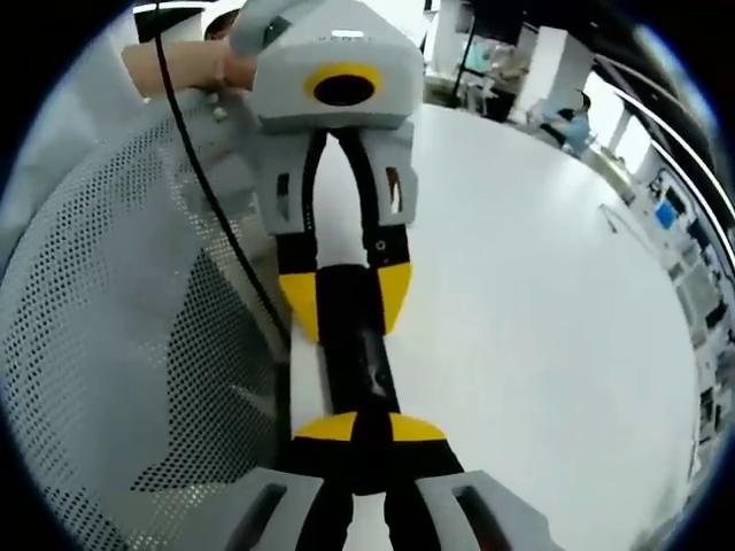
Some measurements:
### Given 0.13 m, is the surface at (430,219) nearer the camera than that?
nope

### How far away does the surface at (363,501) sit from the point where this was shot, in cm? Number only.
10.7

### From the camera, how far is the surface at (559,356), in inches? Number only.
6.5

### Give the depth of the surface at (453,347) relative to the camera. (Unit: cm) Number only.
16.5

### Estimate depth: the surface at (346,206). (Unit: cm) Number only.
23.2

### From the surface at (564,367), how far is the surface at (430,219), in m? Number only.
0.197

